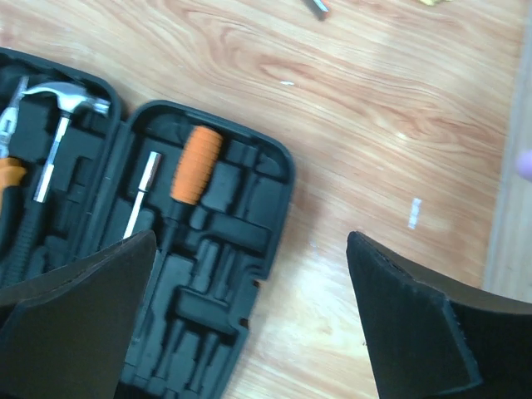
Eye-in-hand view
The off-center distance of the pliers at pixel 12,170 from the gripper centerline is 20.9 cm left.
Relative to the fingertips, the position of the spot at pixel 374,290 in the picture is lower.
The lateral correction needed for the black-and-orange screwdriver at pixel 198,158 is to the left.
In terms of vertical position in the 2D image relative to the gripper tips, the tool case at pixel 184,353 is further down.
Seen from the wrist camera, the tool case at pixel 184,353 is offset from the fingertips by 5.8 cm left.
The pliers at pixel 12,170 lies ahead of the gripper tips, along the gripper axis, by 11.3 cm.
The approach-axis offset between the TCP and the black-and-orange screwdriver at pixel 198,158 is 10.8 cm.
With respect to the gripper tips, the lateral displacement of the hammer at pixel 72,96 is 15.4 cm left.
